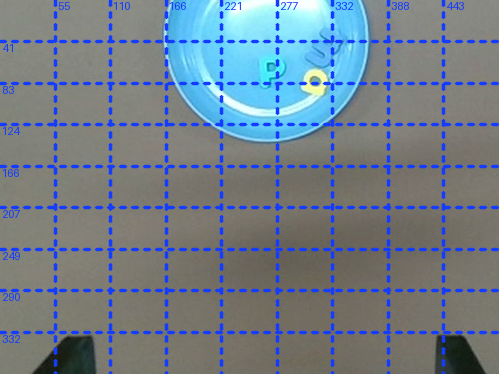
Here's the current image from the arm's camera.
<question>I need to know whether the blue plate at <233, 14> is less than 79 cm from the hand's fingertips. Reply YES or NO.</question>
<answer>YES</answer>
